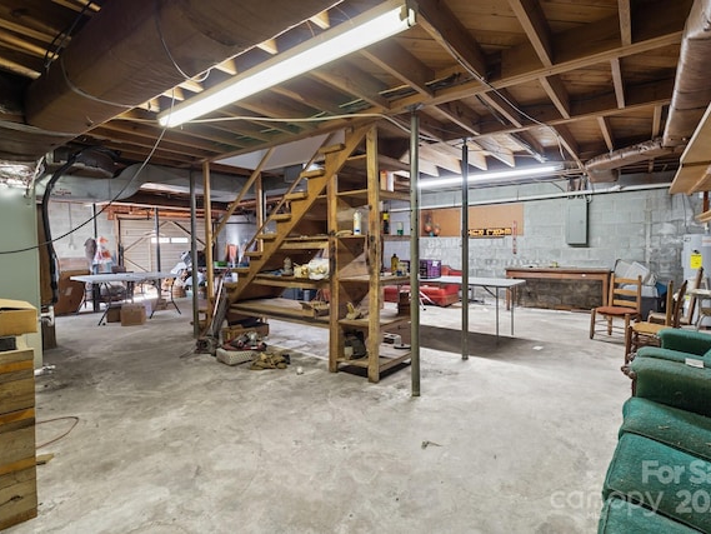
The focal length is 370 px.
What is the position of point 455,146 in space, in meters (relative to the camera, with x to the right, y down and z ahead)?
(1.29, -1.53, 4.65)

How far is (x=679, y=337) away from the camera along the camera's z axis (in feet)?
7.60

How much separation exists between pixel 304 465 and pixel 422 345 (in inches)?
109

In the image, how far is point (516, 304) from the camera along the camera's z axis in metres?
7.36

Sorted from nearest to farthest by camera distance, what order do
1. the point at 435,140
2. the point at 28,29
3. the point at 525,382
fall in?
the point at 28,29 < the point at 525,382 < the point at 435,140

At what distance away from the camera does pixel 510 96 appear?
3.32 metres

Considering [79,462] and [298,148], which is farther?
[298,148]

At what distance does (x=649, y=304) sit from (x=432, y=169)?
168 inches

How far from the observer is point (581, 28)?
7.36 ft

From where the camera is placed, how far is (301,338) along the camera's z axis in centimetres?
517

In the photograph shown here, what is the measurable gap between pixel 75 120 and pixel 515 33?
2.84 meters

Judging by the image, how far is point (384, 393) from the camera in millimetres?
3129

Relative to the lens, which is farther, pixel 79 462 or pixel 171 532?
pixel 79 462

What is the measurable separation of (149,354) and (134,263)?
28.6ft

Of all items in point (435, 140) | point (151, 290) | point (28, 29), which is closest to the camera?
point (28, 29)

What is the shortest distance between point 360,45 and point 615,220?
6709mm

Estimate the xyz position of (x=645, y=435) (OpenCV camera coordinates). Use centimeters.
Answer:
(117, 68, 142)

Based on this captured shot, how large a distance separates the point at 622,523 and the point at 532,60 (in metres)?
2.57

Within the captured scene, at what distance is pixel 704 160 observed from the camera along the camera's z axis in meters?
2.33

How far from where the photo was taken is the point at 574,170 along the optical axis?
558 cm

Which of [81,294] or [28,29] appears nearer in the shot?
[28,29]

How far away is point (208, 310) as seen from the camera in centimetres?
514

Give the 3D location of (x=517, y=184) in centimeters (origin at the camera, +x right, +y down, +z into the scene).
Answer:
(337, -170, 746)
